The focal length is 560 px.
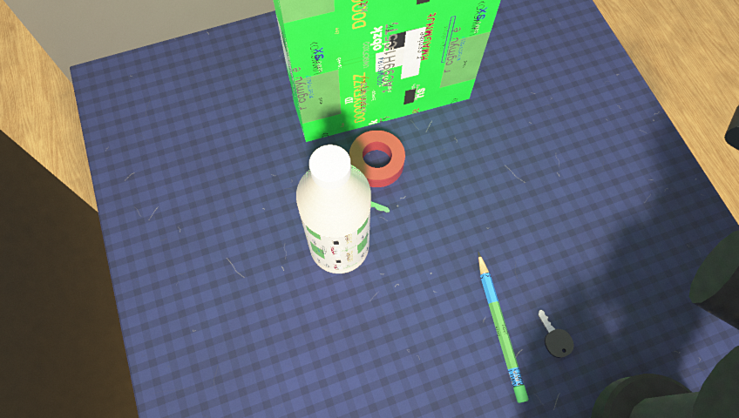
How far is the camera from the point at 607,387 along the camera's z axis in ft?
1.715

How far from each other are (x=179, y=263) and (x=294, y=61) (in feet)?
0.786

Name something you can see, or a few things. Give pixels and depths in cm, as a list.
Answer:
- key (556, 339): 54.4 cm
- pencil (502, 333): 54.0 cm
- bottle (335, 210): 43.5 cm

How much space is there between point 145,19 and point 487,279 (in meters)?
0.478

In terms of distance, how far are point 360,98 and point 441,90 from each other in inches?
3.78

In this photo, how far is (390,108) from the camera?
616 millimetres

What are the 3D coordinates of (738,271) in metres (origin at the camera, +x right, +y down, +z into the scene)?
(0.292, 0.049, 0.443)

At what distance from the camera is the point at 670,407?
0.430 metres

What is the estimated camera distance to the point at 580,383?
532 mm

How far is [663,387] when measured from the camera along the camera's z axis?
49.9cm

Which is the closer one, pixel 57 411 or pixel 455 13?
pixel 455 13

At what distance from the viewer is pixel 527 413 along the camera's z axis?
522 mm

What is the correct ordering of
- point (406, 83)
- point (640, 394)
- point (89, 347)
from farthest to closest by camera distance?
1. point (89, 347)
2. point (406, 83)
3. point (640, 394)

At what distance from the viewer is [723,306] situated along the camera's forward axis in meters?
0.457

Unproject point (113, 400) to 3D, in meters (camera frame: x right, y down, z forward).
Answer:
(-0.372, 0.278, 0.814)

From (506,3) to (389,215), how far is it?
32.5 cm

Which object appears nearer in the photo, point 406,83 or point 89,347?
point 406,83

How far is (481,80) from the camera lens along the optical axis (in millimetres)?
661
